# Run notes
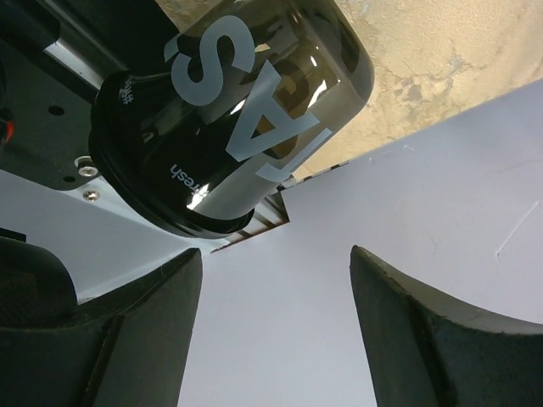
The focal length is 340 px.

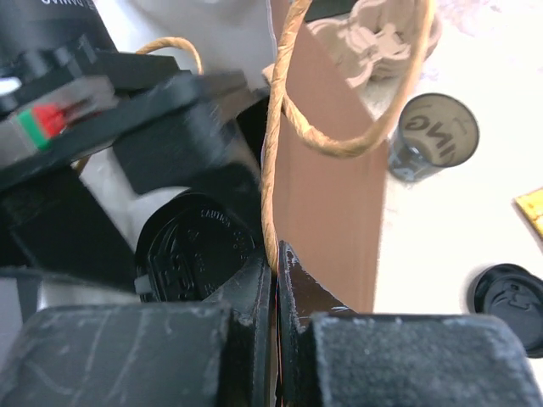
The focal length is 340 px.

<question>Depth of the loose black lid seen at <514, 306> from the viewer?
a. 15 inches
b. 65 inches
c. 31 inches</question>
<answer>a. 15 inches</answer>
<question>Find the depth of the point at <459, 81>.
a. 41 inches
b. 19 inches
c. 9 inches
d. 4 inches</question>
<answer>b. 19 inches</answer>
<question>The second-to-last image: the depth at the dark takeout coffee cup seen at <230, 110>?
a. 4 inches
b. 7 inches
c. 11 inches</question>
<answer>a. 4 inches</answer>
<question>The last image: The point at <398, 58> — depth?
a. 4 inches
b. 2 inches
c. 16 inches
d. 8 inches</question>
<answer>c. 16 inches</answer>
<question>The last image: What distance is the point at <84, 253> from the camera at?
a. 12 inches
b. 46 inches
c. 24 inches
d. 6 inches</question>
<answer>d. 6 inches</answer>
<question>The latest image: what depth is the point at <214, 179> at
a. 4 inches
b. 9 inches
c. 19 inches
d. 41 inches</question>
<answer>a. 4 inches</answer>
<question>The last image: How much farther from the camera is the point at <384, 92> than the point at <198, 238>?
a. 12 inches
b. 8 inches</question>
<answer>a. 12 inches</answer>
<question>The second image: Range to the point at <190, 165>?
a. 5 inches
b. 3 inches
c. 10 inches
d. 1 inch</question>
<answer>b. 3 inches</answer>
